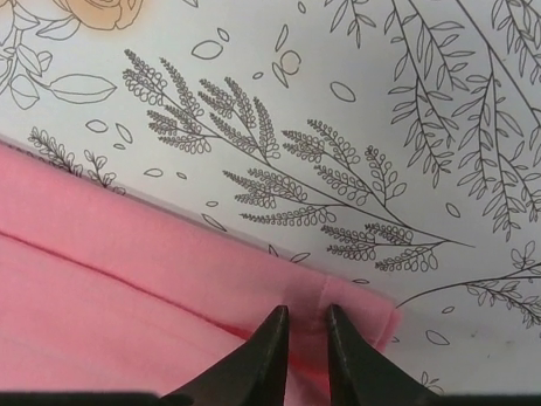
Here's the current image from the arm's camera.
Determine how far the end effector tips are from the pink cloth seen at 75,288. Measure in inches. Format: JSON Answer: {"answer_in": 3.2}
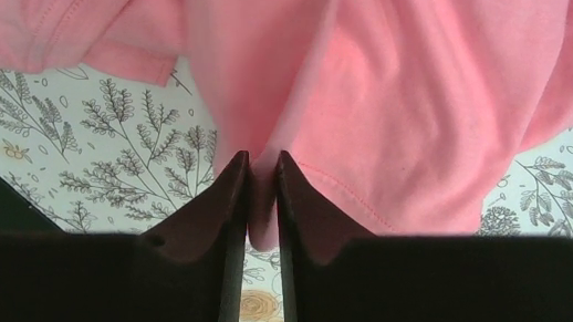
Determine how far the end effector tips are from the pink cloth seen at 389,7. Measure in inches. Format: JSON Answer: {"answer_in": 3.2}
